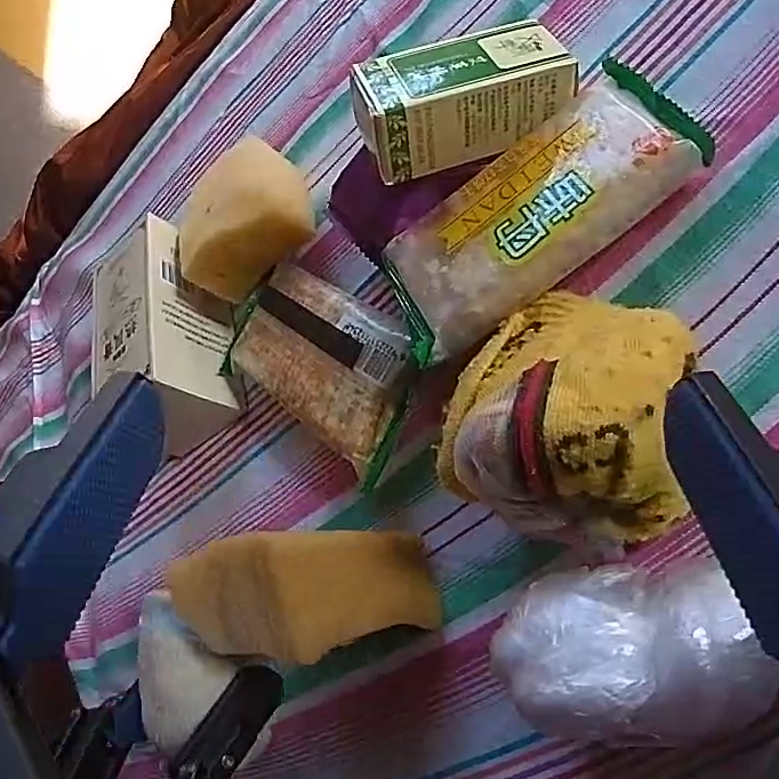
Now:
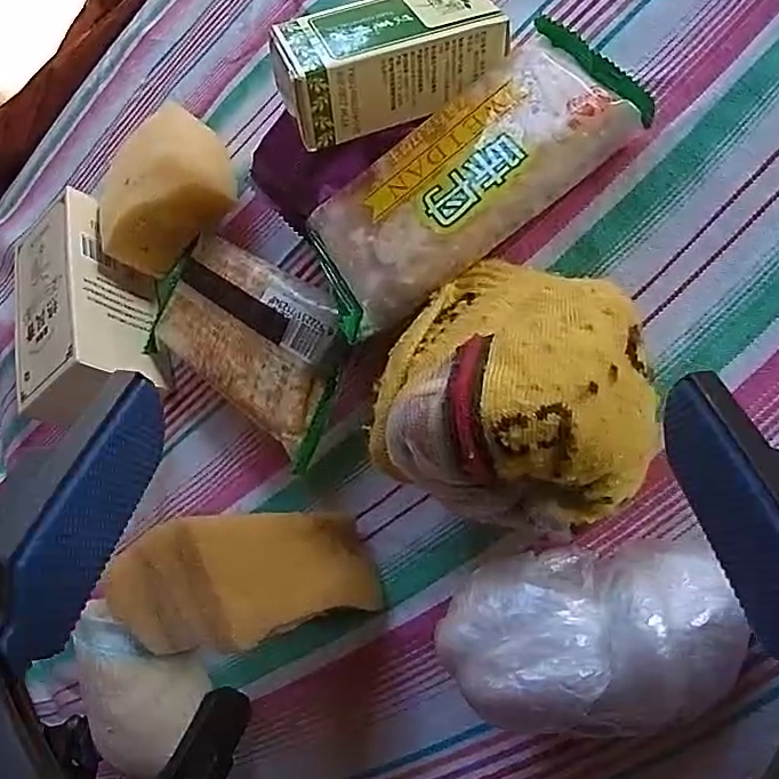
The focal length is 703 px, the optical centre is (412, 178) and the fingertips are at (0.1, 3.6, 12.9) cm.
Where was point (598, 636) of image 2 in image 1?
[644, 647]
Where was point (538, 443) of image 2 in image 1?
[596, 461]
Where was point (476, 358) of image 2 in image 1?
[541, 381]
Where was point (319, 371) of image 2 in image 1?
[389, 395]
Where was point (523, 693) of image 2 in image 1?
[569, 699]
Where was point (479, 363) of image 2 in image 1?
[543, 386]
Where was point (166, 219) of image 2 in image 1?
[244, 248]
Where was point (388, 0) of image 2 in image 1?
[462, 42]
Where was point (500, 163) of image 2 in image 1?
[568, 199]
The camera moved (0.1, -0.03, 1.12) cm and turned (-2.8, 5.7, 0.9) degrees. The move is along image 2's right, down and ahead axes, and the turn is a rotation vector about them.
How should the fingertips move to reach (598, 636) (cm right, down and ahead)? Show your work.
Same point in image 1: (644, 647)
Lens distortion: too large to triangulate
Estimated depth ≈ 11.7 cm
Right of the camera ≈ 3.8 cm
Down from the camera ≈ 9.3 cm
Offset = (right, down, depth) − fingertips = (3.8, 9.3, 11.7) − (0.1, 3.6, 12.9) = (3.7, 5.7, -1.2) cm
Between the fingers? no
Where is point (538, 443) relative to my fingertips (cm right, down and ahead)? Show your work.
Same point in image 1: (596, 461)
Lens distortion: too large to triangulate
Estimated depth ≈ 13.2 cm
Right of the camera ≈ 2.5 cm
Down from the camera ≈ 5.3 cm
Offset = (right, down, depth) − fingertips = (2.5, 5.3, 13.2) − (0.1, 3.6, 12.9) = (2.4, 1.7, 0.3) cm
Between the fingers? maybe
